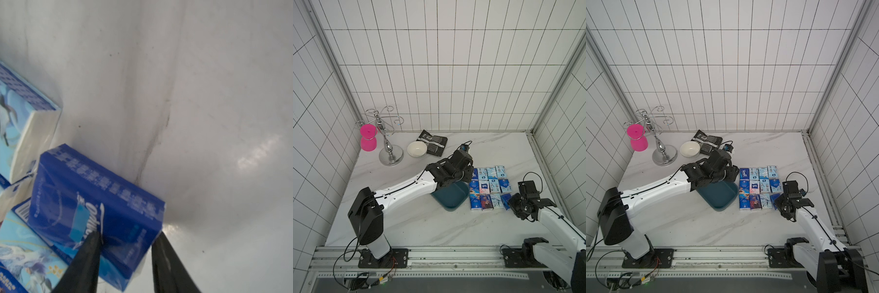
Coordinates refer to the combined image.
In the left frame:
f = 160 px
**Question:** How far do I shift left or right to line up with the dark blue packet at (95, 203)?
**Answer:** 0.016 meters left to line up with the dark blue packet at (95, 203).

